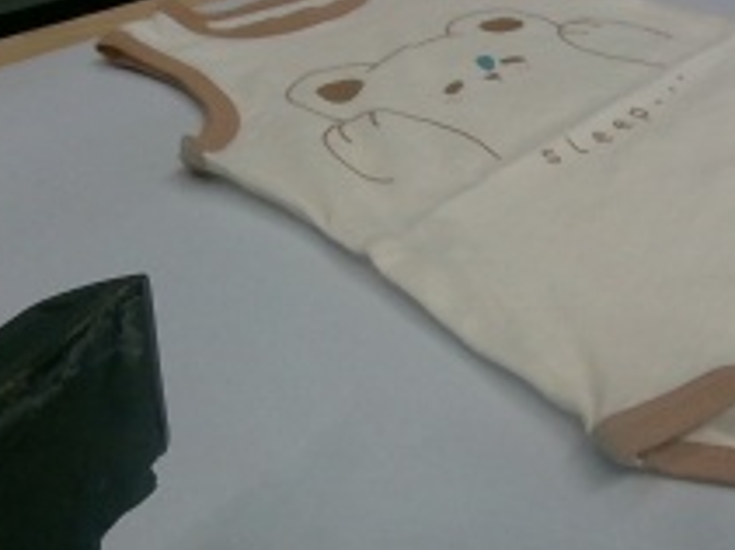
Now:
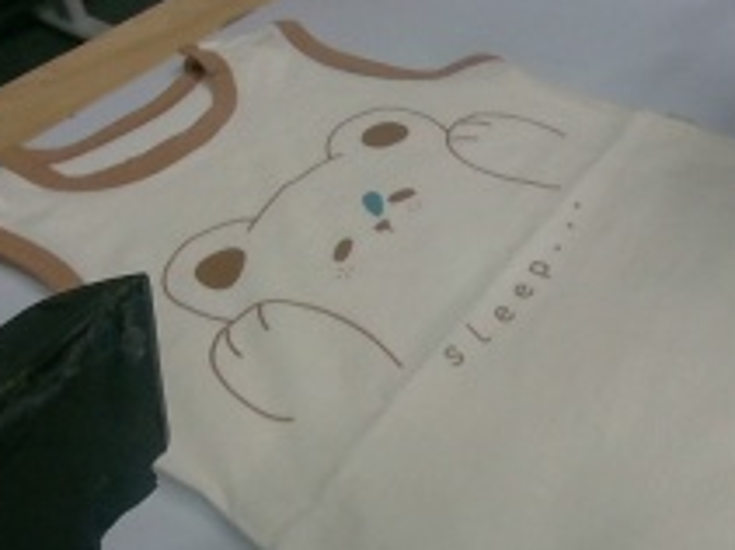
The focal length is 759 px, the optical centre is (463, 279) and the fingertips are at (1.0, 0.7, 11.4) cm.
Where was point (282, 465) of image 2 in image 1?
[378, 206]
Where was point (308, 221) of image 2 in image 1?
[423, 68]
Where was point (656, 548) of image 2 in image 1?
out of view
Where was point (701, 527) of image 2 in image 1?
out of view
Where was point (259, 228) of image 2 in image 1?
[378, 69]
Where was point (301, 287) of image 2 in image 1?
[411, 105]
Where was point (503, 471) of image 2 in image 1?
[590, 230]
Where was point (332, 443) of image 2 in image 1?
[427, 197]
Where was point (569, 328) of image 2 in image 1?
[664, 150]
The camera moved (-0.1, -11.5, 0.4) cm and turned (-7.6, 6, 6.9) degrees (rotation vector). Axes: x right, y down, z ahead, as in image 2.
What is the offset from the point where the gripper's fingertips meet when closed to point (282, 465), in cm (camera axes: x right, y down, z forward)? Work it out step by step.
Match in image 1: (378, 206)
Lens distortion: small
Corrected for the turn = (378, 206) rotated by (7.6, -6, -6.9) degrees = (279, 117)
Disparity in y = 117 − 465 = -348 px
Pixels from centre = 117 − 279 = -162 px
Depth = (focal length × move down − pixels from centre × move ahead) ÷ disparity = (759 × (-11.5) − (-162) × 0.4) ÷ (-348) = (-8728.5 − (-64.8)) ÷ (-348) = -8663.7 ÷ (-348) = 24.9 cm
Right of the camera = (x − centre x) × depth ÷ focal length = (282 − 463) × 24.9 ÷ 759 = -5.9 cm
Down from the camera = (y − centre y) × depth ÷ focal length = (465 − 279) × 24.9 ÷ 759 = 6.1 cm
Offset = (right, down, depth) − fingertips = (-5.9, 6.1, 24.9) − (1.0, 0.7, 11.4) = (-6.9, 5.4, 13.5) cm
Between the fingers? no
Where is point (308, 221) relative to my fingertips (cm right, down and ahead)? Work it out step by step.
Match in image 1: (423, 68)
Lens distortion: small
Corrected for the turn = (423, 68) rotated by (7.6, -6, -6.9) degrees = (306, -37)
Disparity in y = -37 − 221 = -258 px
Pixels from centre = -37 − 279 = -316 px
Depth = (focal length × move down − pixels from centre × move ahead) ÷ disparity = (759 × (-11.5) − (-316) × 0.4) ÷ (-258) = (-8728.5 − (-126.4)) ÷ (-258) = -8602.1 ÷ (-258) = 33.3 cm
Right of the camera = (x − centre x) × depth ÷ focal length = (308 − 463) × 33.3 ÷ 759 = -6.8 cm
Down from the camera = (y − centre y) × depth ÷ focal length = (221 − 279) × 33.3 ÷ 759 = -2.5 cm
Offset = (right, down, depth) − fingertips = (-6.8, -2.5, 33.3) − (1.0, 0.7, 11.4) = (-7.8, -3.2, 21.9) cm
Between the fingers? no
